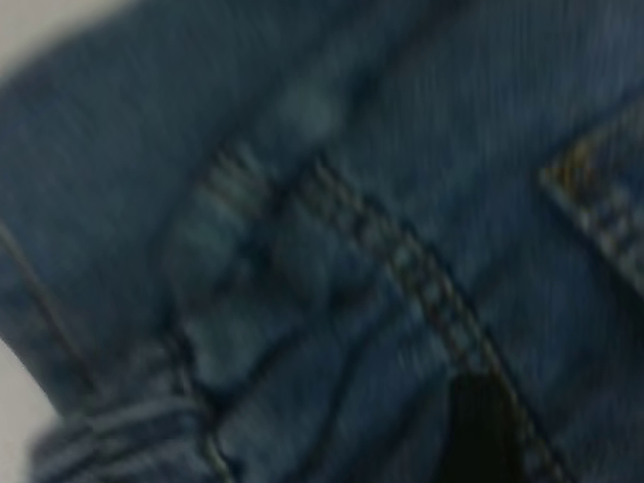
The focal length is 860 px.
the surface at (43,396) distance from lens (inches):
10
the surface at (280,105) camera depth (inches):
9
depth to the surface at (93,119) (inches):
9
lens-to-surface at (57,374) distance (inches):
10
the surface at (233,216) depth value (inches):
9
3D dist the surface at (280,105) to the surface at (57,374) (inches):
4
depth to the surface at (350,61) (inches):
9
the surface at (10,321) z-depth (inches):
10
